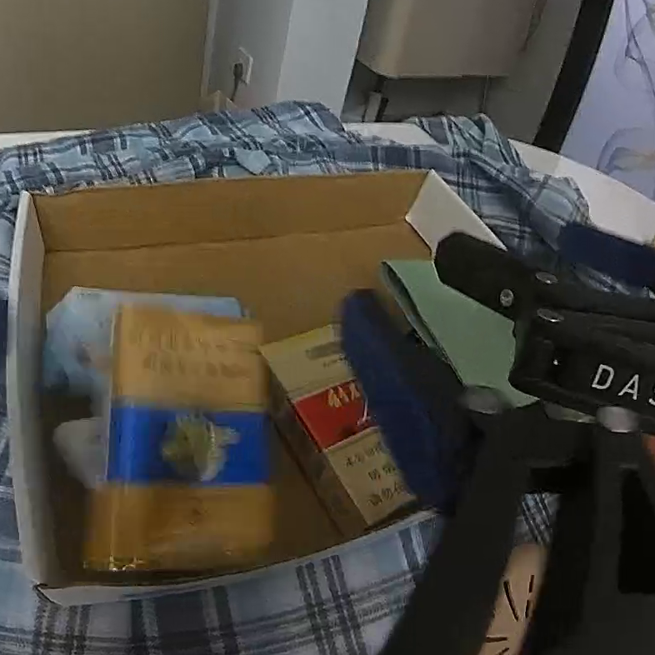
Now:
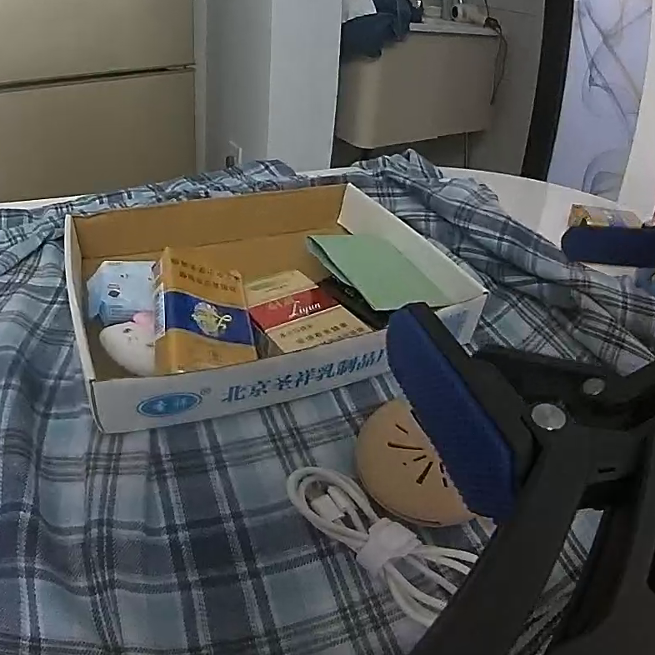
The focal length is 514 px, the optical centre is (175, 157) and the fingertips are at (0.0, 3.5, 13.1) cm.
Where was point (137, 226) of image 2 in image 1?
[128, 212]
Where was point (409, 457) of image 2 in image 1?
[491, 654]
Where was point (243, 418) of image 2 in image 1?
[270, 582]
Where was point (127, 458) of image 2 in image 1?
[95, 649]
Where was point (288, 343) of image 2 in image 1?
[357, 478]
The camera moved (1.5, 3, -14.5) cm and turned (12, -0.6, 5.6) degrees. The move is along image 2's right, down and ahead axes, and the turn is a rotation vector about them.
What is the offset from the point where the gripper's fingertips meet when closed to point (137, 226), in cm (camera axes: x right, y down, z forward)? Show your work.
Same point in image 1: (128, 212)
Lens distortion: small
Corrected for the turn = (128, 212) rotated by (-12, 0.6, -5.6) degrees = (143, 329)
Parallax in y = 329 − 226 = 103 px
Pixels from centre = 329 − 157 = 172 px
Depth = (focal length × move down − pixels from centre × move ahead) ÷ parallax = (514 × 3 − 172 × (-14.5)) ÷ 103 = (1542 − (-2494)) ÷ 103 = 4036 ÷ 103 = 39.2 cm
Right of the camera = (x − centre x) × depth ÷ focal length = (137 − 175) × 39.2 ÷ 514 = -2.9 cm
Down from the camera = (y − centre y) × depth ÷ focal length = (226 − 157) × 39.2 ÷ 514 = 5.3 cm
Offset = (right, down, depth) − fingertips = (-2.9, 5.3, 39.2) − (0.0, 3.5, 13.1) = (-2.9, 1.8, 26.1) cm
Between the fingers? no
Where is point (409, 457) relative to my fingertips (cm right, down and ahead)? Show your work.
Same point in image 1: (491, 654)
Lens distortion: too large to triangulate
Depth ≈ 19.0 cm
Right of the camera ≈ 10.8 cm
Down from the camera ≈ 14.0 cm
Offset = (right, down, depth) − fingertips = (10.8, 14.0, 19.0) − (0.0, 3.5, 13.1) = (10.8, 10.5, 5.9) cm
Between the fingers? no
